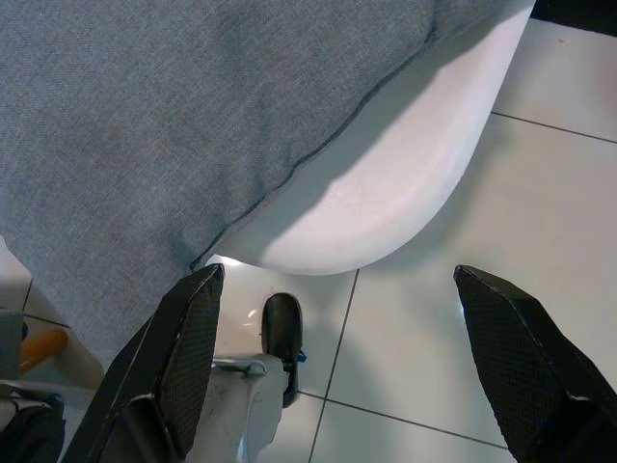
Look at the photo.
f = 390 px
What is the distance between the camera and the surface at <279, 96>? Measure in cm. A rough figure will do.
20 centimeters.

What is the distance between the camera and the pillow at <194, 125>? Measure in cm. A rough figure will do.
19 centimeters.

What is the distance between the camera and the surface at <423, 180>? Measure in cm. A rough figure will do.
28 centimeters.

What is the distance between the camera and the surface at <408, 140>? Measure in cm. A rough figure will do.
29 centimeters.

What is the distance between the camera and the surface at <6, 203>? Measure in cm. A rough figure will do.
20 centimeters.

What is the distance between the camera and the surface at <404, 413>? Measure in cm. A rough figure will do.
66 centimeters.

